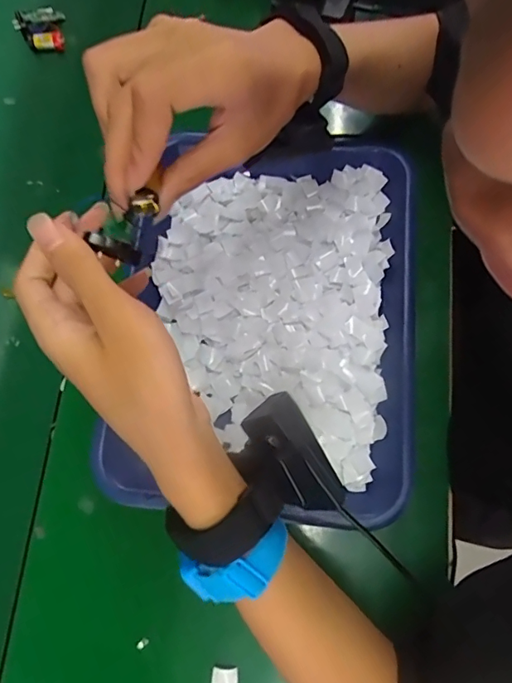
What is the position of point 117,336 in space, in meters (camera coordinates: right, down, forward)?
(-0.065, -0.003, 0.222)

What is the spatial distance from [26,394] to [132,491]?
14.9cm

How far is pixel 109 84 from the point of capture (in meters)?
0.227

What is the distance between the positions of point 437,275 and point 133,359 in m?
0.306

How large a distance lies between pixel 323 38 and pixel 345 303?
0.668ft

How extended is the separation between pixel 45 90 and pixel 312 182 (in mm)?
476

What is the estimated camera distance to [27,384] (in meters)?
0.435

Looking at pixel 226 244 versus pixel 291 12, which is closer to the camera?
pixel 291 12

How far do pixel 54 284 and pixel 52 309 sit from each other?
0.127ft

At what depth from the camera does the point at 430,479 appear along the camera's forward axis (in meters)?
0.395

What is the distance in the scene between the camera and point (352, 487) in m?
0.385

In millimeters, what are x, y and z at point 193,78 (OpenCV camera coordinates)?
(-28, -117, 212)

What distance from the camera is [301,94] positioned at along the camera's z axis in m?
0.286

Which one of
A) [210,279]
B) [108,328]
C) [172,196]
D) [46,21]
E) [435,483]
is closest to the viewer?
[108,328]

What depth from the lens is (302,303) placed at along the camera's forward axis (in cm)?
42.6

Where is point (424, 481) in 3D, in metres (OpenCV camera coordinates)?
(0.140, 0.116, 0.395)

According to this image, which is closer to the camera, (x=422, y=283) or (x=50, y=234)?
(x=50, y=234)

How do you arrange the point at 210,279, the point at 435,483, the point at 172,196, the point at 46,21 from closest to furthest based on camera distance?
the point at 172,196 → the point at 435,483 → the point at 210,279 → the point at 46,21

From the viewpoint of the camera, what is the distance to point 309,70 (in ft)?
0.918

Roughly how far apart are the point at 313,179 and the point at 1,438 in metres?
0.376

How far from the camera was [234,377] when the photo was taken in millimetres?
415

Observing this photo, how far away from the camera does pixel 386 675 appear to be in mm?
277

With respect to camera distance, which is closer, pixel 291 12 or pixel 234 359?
pixel 291 12
